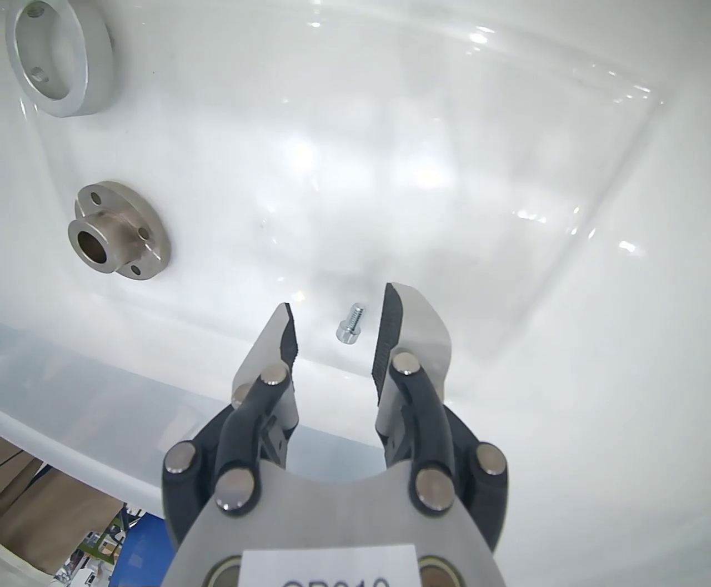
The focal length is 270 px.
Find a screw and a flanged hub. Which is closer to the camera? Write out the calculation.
Screw: at (351, 324), depth ~ 16.2 cm
Flanged hub: at (119, 230), depth ~ 13.9 cm
Comparison: 13.9 < 16.2
Closer to the camera: flanged hub
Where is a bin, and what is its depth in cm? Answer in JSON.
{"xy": [500, 139], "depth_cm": 9.8}
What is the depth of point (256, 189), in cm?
13.1
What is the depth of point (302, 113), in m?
0.11
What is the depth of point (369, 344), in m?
0.17
